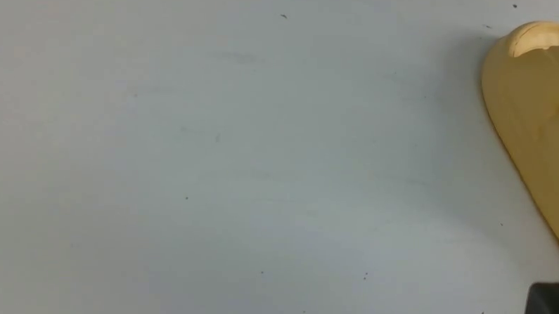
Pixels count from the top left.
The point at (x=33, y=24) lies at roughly 0.28 m from the camera.
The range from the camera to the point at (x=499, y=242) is 0.27 m.
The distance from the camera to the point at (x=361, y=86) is 0.32 m.
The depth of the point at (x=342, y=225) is 0.25 m.
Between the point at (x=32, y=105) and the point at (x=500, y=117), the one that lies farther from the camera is the point at (x=500, y=117).
